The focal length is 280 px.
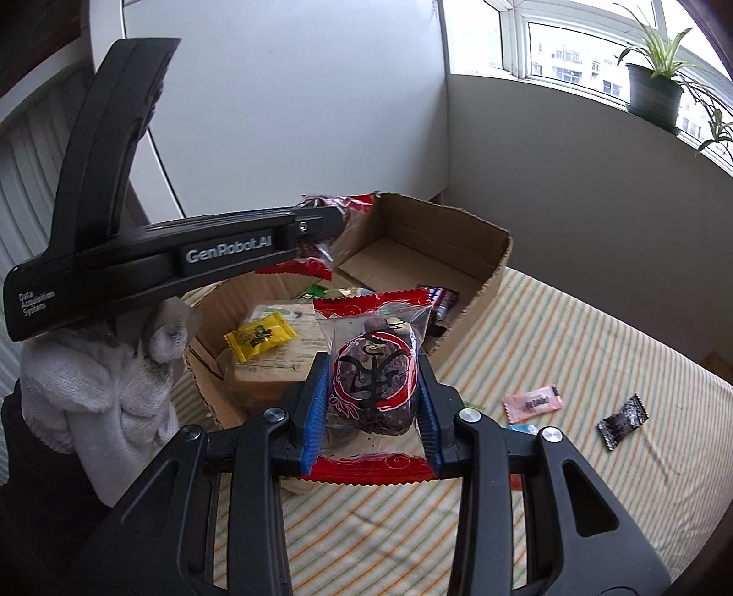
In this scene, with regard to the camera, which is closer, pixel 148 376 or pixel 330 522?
pixel 148 376

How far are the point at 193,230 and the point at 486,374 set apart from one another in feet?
0.682

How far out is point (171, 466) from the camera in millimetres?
50

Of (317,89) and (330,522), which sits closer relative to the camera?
(330,522)

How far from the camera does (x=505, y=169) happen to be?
56.2 cm

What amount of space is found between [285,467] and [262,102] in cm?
35.8

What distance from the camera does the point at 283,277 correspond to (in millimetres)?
258

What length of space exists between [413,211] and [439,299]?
116 millimetres

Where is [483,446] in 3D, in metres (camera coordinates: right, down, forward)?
(0.031, 0.041, 0.062)

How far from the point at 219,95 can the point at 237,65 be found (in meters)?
0.043

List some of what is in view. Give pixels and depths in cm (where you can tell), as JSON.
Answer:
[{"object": "green wrapper", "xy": [314, 290], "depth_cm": 28.1}, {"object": "white knitted glove", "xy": [96, 385]}, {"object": "striped cloth", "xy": [573, 349], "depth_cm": 19.4}, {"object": "flat bread-like pack", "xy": [270, 362], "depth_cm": 17.6}, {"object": "small black wrapper", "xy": [621, 422]}, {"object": "dark chocolate bar", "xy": [440, 298], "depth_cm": 21.4}]

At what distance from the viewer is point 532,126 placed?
452 mm

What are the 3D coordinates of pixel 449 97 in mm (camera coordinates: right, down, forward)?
(194, -454, 536)

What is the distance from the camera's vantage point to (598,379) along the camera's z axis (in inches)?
6.61

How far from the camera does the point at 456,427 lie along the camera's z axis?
0.243 feet

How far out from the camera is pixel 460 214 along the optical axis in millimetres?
248

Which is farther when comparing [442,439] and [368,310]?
[368,310]

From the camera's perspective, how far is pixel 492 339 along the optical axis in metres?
0.218
